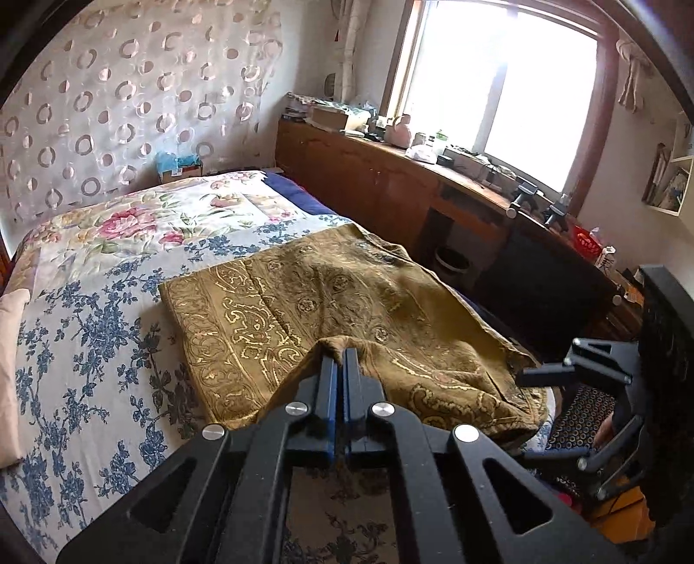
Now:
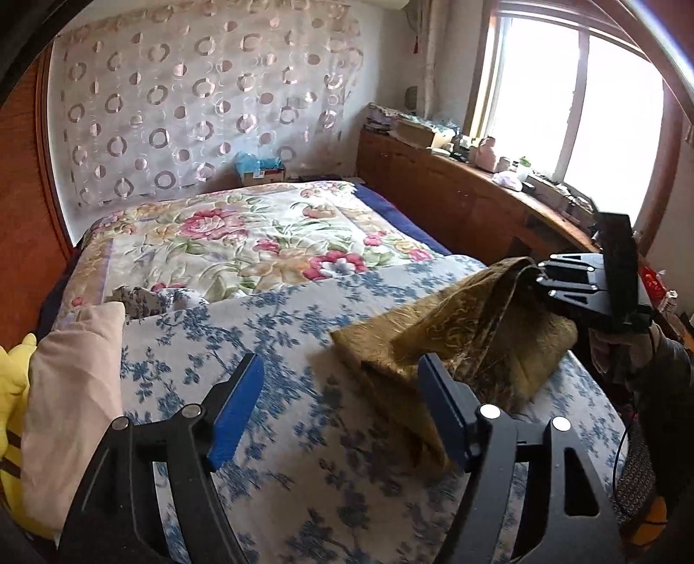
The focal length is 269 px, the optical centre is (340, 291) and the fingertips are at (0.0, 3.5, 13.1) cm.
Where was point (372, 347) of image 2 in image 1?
[188, 297]
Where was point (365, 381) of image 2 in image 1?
[177, 328]
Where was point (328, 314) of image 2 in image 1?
[168, 274]
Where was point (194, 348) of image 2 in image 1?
[65, 313]
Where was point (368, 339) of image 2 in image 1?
[187, 290]
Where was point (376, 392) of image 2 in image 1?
[183, 335]
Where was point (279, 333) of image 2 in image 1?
[124, 294]
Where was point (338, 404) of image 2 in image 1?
[155, 348]
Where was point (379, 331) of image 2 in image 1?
[200, 283]
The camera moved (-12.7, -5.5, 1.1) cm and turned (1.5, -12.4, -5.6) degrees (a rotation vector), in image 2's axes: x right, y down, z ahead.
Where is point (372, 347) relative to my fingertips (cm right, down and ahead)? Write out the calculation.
Match in image 1: (188, 297)
Lens distortion: too large to triangulate
Depth by eye ≈ 25.0 cm
Right of the camera ≈ 3.1 cm
Down from the camera ≈ 5.3 cm
From the fingertips = (right, down, depth) - fingertips = (3.1, 5.3, 25.0) - (0.0, 3.5, 13.1) = (3.1, 1.8, 11.9) cm
Would closing now pinch that exact spot? no
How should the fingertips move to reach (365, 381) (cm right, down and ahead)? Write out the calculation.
Match in image 1: (177, 328)
Lens distortion: too large to triangulate
Depth by eye ≈ 23.2 cm
Right of the camera ≈ 2.2 cm
Down from the camera ≈ 8.1 cm
From the fingertips = (right, down, depth) - fingertips = (2.2, 8.1, 23.2) - (0.0, 3.5, 13.1) = (2.2, 4.6, 10.1) cm
Would closing now pinch that exact spot? no
